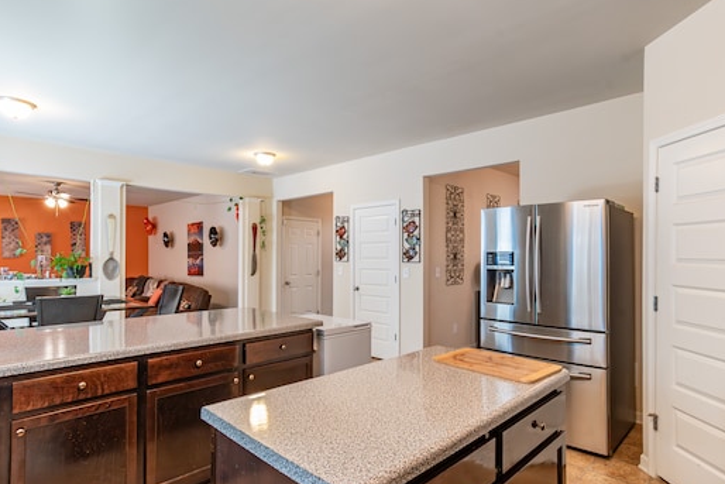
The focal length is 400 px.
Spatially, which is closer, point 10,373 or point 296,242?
point 10,373

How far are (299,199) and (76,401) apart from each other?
5401 mm

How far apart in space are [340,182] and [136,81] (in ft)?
10.1

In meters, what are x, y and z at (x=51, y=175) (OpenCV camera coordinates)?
(-3.57, -0.76, 4.40)

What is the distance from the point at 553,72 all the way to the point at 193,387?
3126 millimetres

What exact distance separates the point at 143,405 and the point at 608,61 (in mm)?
3516

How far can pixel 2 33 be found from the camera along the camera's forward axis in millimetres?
2270

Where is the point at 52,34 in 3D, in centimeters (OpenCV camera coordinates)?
(-184, -122, 231)

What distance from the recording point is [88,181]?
4758 mm

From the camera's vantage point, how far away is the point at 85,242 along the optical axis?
27.2 feet

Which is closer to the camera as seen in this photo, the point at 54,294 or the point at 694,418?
the point at 694,418

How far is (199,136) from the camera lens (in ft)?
14.1

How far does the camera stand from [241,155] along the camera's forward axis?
16.8 feet

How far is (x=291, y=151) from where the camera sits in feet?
16.3

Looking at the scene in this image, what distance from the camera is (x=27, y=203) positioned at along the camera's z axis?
750 cm

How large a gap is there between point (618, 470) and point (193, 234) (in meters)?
7.48

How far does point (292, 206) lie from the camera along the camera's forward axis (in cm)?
689

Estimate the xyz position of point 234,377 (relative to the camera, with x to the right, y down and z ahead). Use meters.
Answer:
(-0.73, 0.77, 2.21)

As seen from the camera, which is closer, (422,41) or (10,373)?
(10,373)

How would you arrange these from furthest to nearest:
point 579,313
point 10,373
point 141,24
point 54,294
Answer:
point 54,294 > point 579,313 > point 141,24 > point 10,373

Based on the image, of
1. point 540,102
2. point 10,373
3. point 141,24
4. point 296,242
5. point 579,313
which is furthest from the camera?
point 296,242

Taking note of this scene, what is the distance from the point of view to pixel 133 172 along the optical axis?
5049 mm

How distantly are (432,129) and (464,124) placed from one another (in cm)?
32
